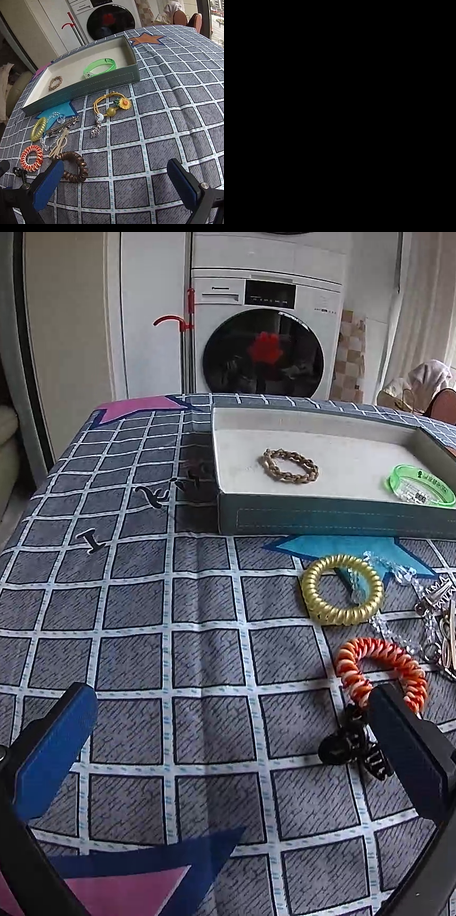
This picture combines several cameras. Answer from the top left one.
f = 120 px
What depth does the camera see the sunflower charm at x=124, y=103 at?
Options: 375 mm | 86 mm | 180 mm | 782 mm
180 mm
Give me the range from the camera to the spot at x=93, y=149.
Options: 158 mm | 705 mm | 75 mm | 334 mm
158 mm
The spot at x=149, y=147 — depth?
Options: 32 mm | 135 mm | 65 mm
135 mm
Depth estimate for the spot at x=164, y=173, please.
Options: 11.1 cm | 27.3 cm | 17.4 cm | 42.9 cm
11.1 cm
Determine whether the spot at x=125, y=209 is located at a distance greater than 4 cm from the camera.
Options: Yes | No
Yes
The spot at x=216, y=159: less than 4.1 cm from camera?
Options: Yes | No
No
